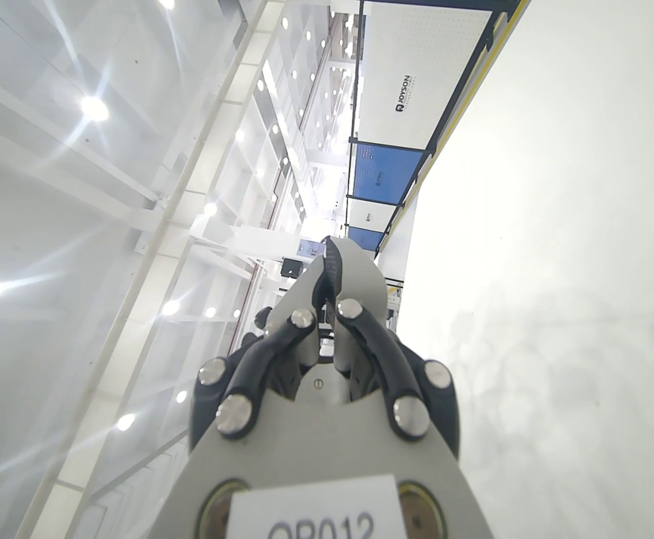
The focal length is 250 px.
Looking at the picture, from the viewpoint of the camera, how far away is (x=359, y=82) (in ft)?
7.505

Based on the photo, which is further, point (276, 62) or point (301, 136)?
point (301, 136)

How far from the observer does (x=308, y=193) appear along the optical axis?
28.594 ft

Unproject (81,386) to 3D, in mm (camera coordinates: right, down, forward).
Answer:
(-5224, 2725, 4721)

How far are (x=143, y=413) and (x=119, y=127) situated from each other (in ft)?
21.750

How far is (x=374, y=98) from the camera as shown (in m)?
2.333

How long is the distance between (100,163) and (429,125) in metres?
6.063

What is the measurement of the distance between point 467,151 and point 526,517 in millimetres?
424

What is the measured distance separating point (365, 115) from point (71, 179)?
17.616ft

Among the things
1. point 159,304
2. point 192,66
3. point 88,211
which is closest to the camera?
point 88,211

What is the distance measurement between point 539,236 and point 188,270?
728.7 cm

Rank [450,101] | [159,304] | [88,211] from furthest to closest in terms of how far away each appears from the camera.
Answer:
[159,304] > [88,211] > [450,101]

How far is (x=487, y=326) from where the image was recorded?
9.12 inches

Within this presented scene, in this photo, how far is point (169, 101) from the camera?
5.627m

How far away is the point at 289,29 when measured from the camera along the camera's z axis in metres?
7.309

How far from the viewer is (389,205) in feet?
12.613

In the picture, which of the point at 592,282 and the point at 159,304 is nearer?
the point at 592,282

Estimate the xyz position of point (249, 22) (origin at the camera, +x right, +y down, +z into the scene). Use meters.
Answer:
(-2.430, -7.085, 6.879)

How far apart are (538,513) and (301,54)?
10.454 metres

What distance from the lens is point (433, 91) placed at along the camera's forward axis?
2.175 metres

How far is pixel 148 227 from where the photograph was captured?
560.7cm

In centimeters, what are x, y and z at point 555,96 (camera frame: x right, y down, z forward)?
(20.2, -14.4, 20.6)

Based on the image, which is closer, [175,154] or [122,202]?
[122,202]
